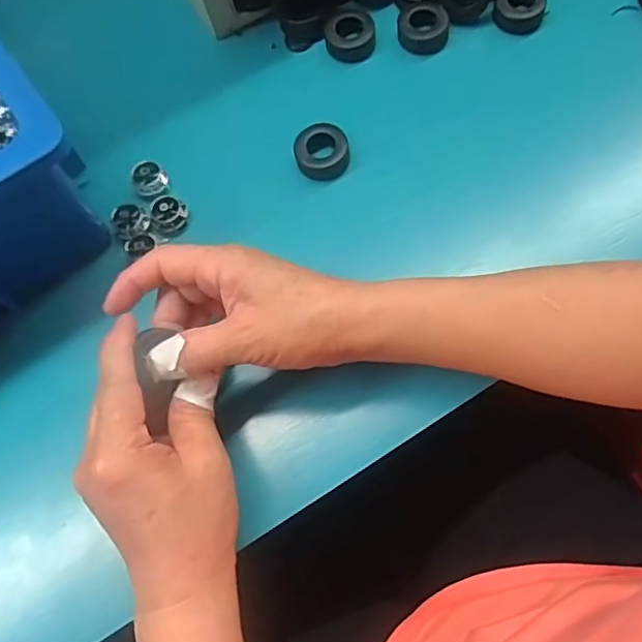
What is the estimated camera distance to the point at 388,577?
542mm

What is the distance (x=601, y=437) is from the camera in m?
0.650

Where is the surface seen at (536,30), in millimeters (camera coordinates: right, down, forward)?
(173, -232, 467)

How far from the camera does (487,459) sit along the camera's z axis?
1.689 feet

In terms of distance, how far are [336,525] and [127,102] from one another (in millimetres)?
412

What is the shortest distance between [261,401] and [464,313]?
0.145 metres

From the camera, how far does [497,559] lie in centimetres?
50.4

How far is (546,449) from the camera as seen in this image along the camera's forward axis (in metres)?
0.479

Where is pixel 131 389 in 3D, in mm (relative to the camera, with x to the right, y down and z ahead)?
(-95, 35, 306)

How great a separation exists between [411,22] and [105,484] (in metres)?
0.397

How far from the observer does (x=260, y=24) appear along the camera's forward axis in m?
0.493

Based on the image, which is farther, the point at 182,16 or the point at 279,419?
the point at 182,16

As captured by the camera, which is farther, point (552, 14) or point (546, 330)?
point (552, 14)

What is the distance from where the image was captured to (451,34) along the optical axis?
0.473m

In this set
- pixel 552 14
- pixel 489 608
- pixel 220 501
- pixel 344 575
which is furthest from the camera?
pixel 344 575

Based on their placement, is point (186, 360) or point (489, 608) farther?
point (489, 608)

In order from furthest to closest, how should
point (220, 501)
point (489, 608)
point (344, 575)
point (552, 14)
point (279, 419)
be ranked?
point (344, 575)
point (552, 14)
point (489, 608)
point (279, 419)
point (220, 501)

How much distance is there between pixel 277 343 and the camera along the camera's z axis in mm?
304

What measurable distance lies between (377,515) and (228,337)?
1.079ft

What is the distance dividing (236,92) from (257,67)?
0.027 metres

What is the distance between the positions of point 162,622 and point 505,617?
0.241m

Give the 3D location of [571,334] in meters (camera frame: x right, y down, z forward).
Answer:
(0.133, 0.007, 0.298)

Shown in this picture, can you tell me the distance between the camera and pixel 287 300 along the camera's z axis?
0.304 m
